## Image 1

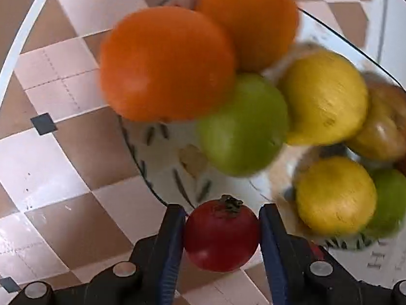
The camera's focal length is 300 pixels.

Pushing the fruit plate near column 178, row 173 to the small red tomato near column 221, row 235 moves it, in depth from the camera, closer
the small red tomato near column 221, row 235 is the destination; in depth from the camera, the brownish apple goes closer
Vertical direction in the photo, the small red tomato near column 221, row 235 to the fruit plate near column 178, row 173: up.
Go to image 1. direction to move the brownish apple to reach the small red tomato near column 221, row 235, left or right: left
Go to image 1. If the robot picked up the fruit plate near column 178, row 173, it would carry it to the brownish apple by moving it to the right in the frame.
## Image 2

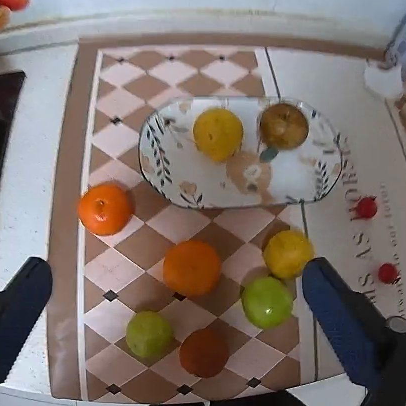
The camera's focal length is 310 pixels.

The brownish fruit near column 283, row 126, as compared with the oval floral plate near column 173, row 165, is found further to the right in the image.
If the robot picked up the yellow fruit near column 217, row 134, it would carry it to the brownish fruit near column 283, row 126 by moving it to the right in the frame.
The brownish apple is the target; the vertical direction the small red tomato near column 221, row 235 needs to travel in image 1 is up.
